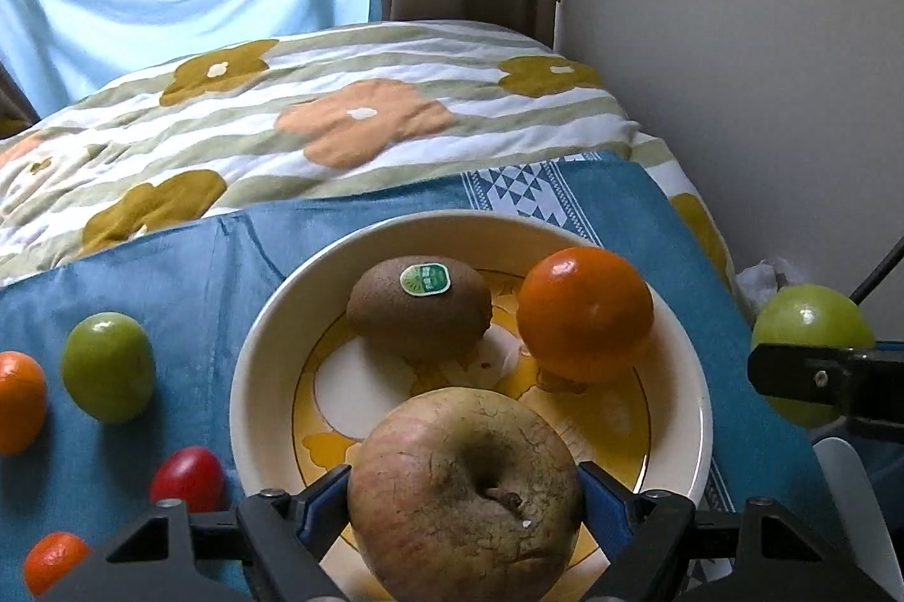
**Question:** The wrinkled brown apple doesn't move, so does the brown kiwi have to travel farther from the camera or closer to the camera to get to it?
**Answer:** closer

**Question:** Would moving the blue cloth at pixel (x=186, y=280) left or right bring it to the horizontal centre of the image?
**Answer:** right

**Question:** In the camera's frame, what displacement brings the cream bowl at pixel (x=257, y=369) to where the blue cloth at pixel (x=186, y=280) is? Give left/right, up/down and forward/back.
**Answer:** left by 8.0 centimetres / up by 5.2 centimetres / forward by 6.2 centimetres

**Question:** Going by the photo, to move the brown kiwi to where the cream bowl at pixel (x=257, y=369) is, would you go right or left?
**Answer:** left

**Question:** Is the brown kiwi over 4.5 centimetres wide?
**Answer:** yes

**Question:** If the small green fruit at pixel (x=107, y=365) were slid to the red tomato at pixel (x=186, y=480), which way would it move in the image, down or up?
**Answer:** down

